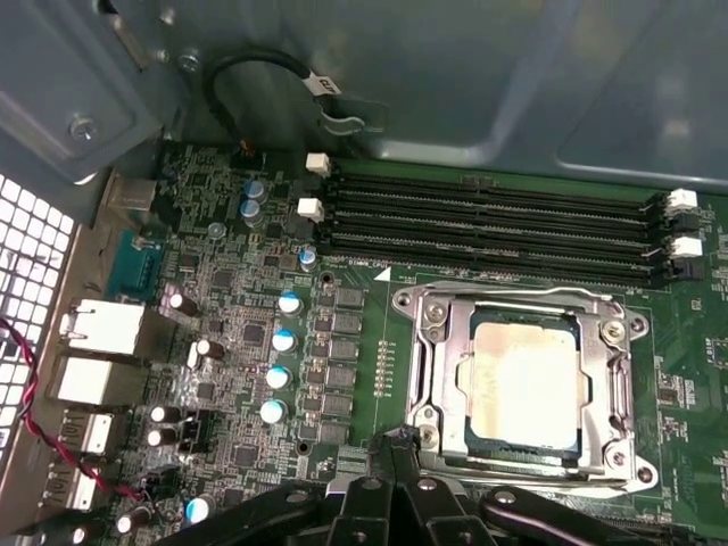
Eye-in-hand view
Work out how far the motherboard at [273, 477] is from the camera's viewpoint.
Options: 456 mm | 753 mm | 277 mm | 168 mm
168 mm
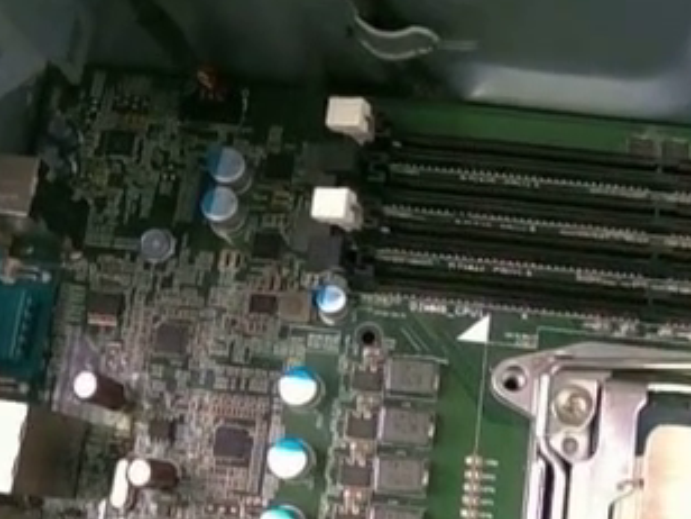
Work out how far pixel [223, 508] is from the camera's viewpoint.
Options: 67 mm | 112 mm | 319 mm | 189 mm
189 mm
